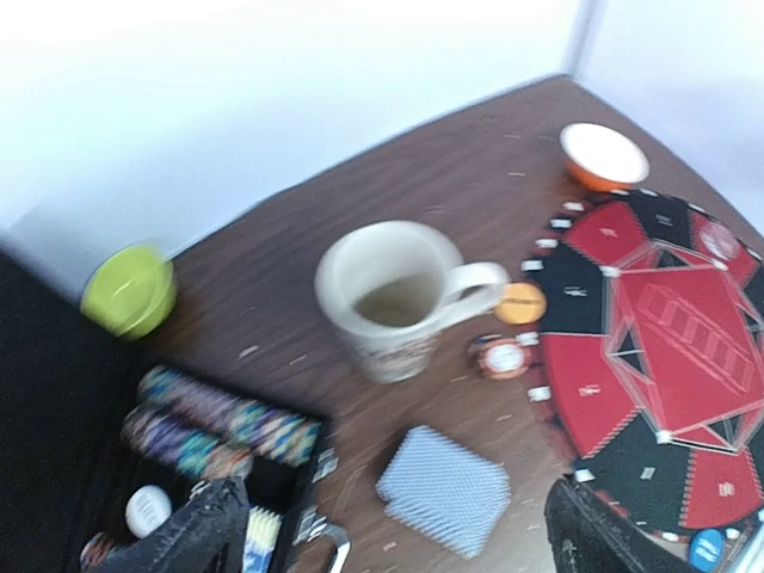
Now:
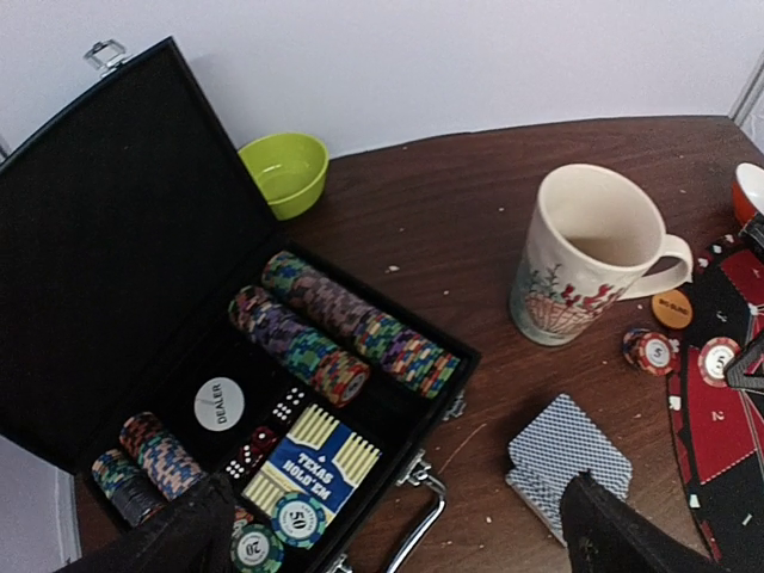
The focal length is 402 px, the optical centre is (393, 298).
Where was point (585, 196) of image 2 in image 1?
[380, 253]
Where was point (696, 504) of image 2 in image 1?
[589, 477]
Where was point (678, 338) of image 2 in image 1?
[535, 329]
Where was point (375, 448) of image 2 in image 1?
[276, 514]
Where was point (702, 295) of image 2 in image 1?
[551, 277]
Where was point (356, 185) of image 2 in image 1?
[202, 277]
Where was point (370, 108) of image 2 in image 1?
[194, 199]
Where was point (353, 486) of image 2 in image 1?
[270, 549]
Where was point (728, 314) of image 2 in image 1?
[583, 286]
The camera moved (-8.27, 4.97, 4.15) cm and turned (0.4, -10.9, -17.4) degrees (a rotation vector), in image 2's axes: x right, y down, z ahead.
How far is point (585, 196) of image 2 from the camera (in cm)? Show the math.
Match in image 1: (380, 253)
Lens distortion: too large to triangulate
Depth ≈ 26.7 cm
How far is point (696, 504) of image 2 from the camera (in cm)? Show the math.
Match in image 1: (589, 477)
Lens distortion: too large to triangulate
Depth ≈ 25.1 cm
